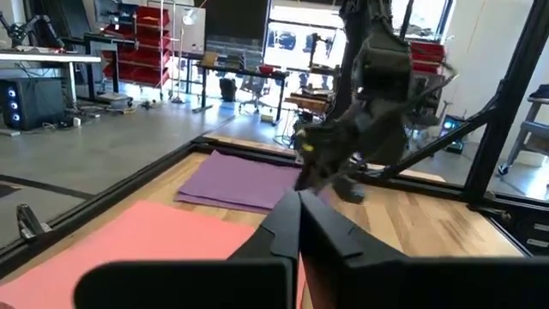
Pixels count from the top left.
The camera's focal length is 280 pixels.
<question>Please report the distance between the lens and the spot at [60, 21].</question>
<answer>381.9 cm.</answer>
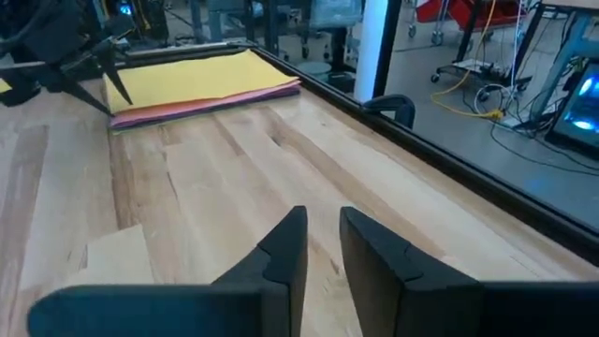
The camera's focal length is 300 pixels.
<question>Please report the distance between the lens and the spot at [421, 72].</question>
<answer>323.1 cm.</answer>
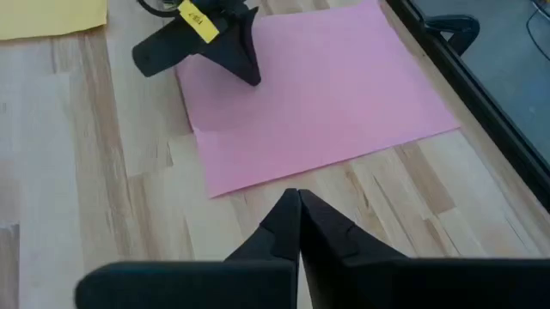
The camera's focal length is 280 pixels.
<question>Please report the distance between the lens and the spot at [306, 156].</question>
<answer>29.3 cm.</answer>
